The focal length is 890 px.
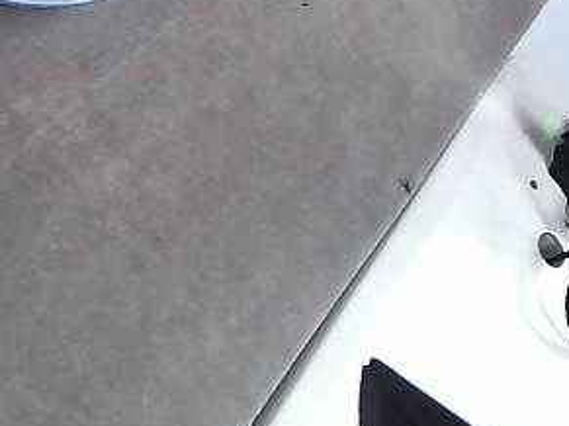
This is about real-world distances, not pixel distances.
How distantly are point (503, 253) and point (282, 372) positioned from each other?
0.552 ft

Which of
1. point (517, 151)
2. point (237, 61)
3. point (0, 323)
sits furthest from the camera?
point (517, 151)

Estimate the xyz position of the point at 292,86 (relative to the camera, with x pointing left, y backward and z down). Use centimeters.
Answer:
(-0.4, -43.3, -6.1)

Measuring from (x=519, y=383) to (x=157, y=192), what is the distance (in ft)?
0.721

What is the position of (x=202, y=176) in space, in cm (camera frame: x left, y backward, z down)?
(3.6, -38.5, -1.6)

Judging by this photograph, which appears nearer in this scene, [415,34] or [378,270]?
[378,270]

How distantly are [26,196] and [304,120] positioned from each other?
153 mm

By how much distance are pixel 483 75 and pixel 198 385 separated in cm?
27.1

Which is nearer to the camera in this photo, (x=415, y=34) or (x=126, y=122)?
(x=126, y=122)

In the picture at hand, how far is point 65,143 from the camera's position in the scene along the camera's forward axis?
0.347 metres

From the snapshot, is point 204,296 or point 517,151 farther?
point 517,151

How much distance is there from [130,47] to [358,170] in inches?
5.16

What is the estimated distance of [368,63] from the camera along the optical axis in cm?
47.1

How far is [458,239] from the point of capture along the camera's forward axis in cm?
47.6

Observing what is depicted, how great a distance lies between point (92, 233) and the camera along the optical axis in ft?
1.128

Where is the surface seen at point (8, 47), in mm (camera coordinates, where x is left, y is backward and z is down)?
(110, -344, -66)

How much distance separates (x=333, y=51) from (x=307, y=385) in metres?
0.171

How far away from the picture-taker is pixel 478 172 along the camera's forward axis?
502mm

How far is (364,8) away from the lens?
18.96 inches

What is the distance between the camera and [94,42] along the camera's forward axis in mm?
371

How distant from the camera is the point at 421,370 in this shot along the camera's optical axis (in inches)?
17.09

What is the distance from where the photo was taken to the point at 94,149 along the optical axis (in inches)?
13.99

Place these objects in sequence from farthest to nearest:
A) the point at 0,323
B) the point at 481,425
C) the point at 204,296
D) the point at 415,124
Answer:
the point at 415,124 → the point at 481,425 → the point at 204,296 → the point at 0,323
